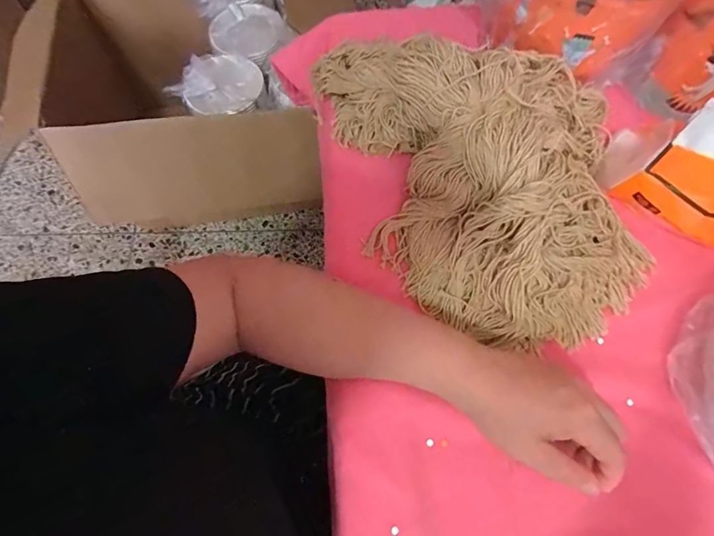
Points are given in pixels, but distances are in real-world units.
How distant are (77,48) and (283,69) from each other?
3.391 feet

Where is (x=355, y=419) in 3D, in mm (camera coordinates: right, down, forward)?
(-1, 125, 326)

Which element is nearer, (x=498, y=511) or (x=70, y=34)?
(x=498, y=511)

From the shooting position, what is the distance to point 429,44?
0.349m

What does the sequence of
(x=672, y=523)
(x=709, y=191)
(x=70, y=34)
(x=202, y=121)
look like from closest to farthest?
1. (x=672, y=523)
2. (x=709, y=191)
3. (x=202, y=121)
4. (x=70, y=34)

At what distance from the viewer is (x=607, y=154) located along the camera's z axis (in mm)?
399

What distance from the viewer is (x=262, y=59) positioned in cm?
84.3

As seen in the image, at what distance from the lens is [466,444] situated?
32.0 cm

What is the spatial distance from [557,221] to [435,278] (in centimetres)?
11.1

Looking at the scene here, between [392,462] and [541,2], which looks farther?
[541,2]

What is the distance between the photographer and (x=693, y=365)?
332 millimetres

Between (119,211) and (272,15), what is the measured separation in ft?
1.804

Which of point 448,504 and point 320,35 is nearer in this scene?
point 448,504

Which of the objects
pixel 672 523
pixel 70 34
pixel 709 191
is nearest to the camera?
pixel 672 523

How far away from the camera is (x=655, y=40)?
0.410m

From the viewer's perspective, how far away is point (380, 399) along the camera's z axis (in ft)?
1.086

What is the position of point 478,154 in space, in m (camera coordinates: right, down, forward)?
(0.102, -0.095, 0.333)

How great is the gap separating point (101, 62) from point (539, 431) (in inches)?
58.68

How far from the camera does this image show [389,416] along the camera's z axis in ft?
1.072

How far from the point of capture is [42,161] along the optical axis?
3.772ft

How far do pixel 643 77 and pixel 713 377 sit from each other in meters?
0.323

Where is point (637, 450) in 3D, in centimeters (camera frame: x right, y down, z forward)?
(22.6, 14.7, 31.8)

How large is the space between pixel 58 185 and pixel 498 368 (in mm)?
1324
